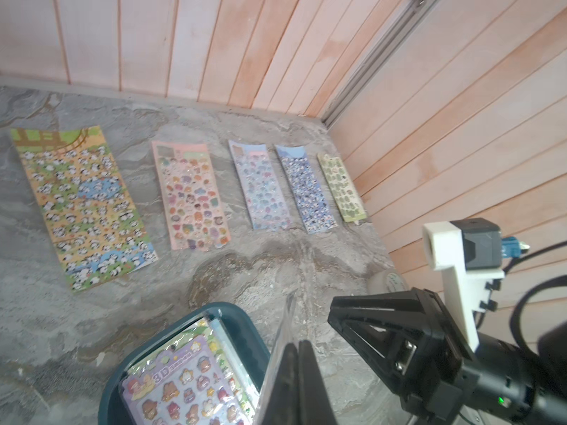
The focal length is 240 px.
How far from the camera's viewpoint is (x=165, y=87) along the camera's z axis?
0.485 meters

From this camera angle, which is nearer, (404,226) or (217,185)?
(217,185)

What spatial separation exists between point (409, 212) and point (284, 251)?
0.390 m

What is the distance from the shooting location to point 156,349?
292mm

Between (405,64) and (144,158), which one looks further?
(405,64)

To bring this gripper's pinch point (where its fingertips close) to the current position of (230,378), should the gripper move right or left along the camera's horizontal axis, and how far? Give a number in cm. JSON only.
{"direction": "left", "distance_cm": 7.4}

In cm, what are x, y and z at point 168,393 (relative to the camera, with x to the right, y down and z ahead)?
(-13.0, 19.3, 27.7)

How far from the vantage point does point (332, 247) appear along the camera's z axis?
1.725 feet

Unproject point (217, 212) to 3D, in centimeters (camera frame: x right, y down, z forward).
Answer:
(-11.3, 0.1, 42.1)

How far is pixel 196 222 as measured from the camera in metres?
0.397

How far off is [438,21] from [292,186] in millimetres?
472

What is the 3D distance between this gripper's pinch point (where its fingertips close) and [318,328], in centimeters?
36.7

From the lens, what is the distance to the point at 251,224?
0.448 meters

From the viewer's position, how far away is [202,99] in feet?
1.757

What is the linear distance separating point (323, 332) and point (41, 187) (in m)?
0.453

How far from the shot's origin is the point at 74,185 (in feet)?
1.110

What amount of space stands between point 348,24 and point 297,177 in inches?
13.16

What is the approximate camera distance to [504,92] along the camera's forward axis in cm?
45.3

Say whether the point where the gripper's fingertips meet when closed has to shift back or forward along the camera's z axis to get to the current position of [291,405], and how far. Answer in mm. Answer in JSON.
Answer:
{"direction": "back", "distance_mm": 31}

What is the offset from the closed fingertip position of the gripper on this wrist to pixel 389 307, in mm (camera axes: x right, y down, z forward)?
(87, 26, 108)

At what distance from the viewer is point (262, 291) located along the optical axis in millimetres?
404

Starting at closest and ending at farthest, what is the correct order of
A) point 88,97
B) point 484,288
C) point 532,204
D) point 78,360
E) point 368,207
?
1. point 484,288
2. point 78,360
3. point 88,97
4. point 532,204
5. point 368,207

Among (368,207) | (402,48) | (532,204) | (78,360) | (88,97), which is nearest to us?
(78,360)

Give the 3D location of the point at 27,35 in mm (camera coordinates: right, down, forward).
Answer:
(-343, -224, 349)

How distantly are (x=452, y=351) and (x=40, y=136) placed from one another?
51.3 centimetres

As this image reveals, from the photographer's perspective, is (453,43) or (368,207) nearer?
(453,43)

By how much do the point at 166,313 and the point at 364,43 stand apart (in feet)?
2.236
